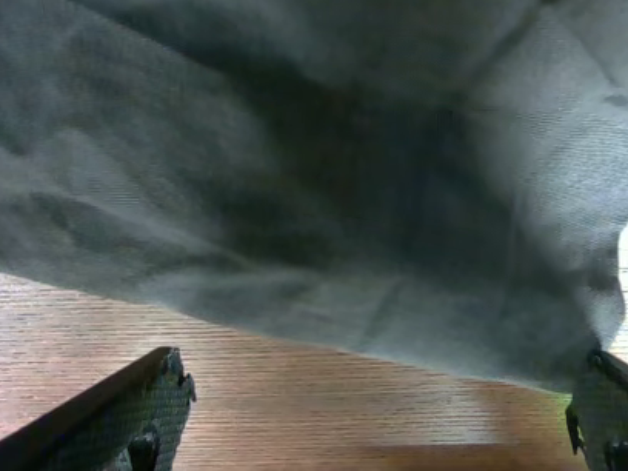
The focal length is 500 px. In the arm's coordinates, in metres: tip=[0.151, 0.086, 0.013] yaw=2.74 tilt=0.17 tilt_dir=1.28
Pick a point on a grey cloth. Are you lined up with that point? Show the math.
Grey cloth: at (317, 130)
Spot straight below the gripper: (378, 287)
Gap right in the image ~ -0.011 m
Gap up in the image ~ 0.037 m
Image right, in the arm's axes = (cos(yaw), sin(yaw)) = (cos(2.74), sin(2.74)) = (-0.920, 0.391)
Image up, in the arm's axes = (-sin(yaw), cos(yaw)) = (-0.391, -0.920)
Move = gap right * image right + gap up * image up = -0.011 * (-0.920, 0.391) + 0.037 * (-0.391, -0.920) = (-0.004, -0.038) m
New position = tip + move = (0.151, 0.086) + (-0.004, -0.038) = (0.147, 0.048) m
Length of the move = sqrt((-0.004)**2 + (-0.038)**2) = 0.038 m
Lined up (within 0.02 m)? 0.038 >= 0.02, so no
